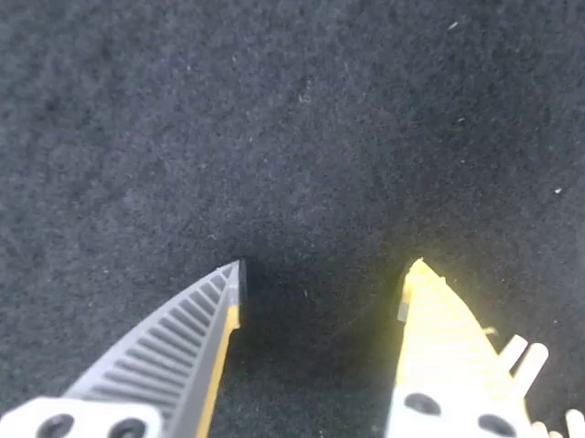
Operator: Estimate the distance from the camera to the spot at pixel (165, 141). In cm, please. Digits only.
Robot: 11.3
Operator: Is the spot at pixel (359, 55) in excess of 7 centimetres from the lens?
Robot: Yes.
Operator: Tell me how far into the scene the spot at pixel (277, 65) sits, measured from the camera. In cm, please. Digits only.
Robot: 11.2
Operator: Checking: how far is the spot at pixel (527, 339) from my camera right now (cm)? Digits only.
Robot: 15.6
